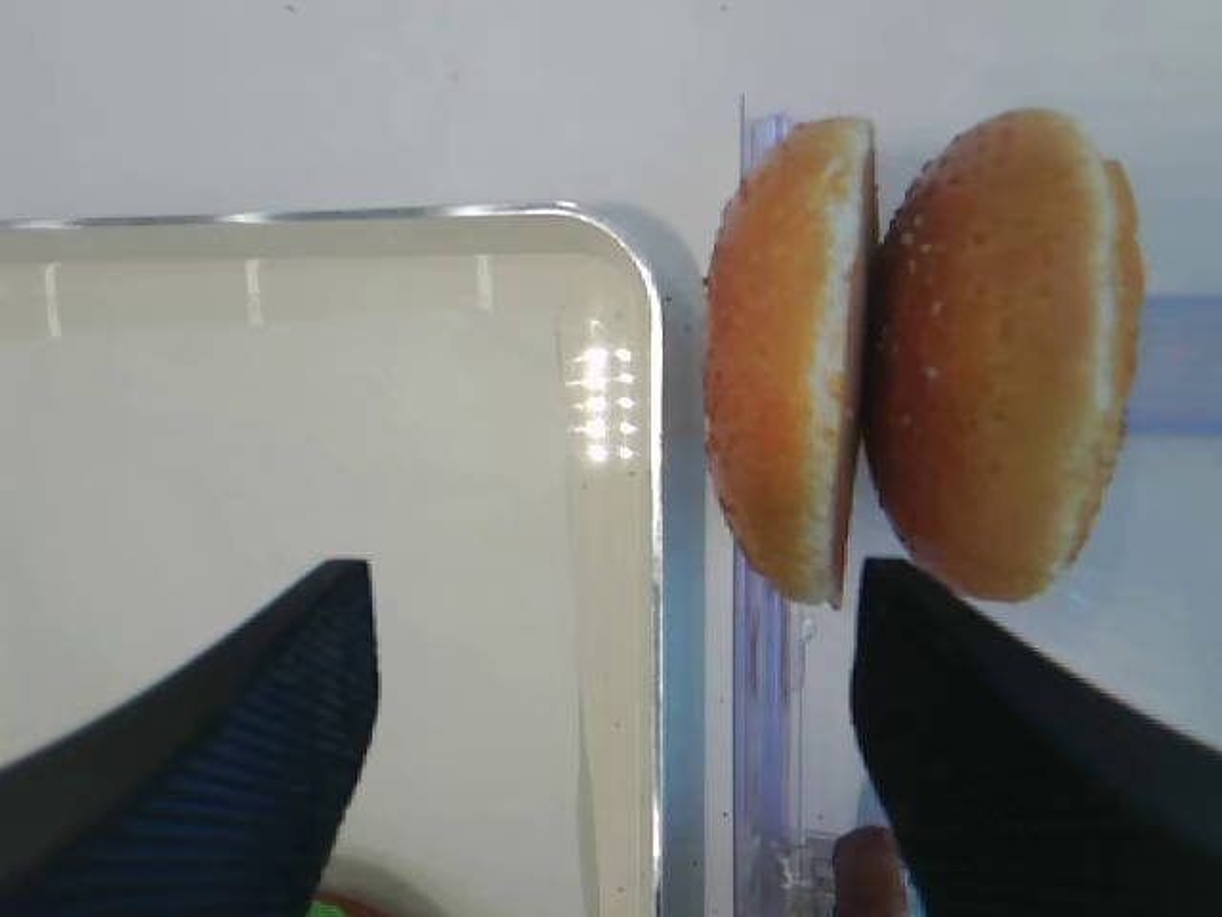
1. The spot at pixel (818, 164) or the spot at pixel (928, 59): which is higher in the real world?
The spot at pixel (818, 164)
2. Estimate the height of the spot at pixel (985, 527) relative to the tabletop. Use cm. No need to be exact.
9 cm
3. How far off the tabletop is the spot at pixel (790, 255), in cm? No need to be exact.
10 cm
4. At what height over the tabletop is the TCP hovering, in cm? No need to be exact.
14 cm
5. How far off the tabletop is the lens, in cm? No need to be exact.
25 cm
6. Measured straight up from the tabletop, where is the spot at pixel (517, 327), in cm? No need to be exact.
0 cm
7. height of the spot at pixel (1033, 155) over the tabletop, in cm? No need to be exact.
8 cm
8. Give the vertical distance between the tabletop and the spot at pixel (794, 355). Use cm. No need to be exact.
11 cm
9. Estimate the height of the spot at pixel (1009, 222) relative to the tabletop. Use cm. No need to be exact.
9 cm
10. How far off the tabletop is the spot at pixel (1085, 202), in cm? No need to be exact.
9 cm
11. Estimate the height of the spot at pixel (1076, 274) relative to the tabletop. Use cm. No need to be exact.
10 cm
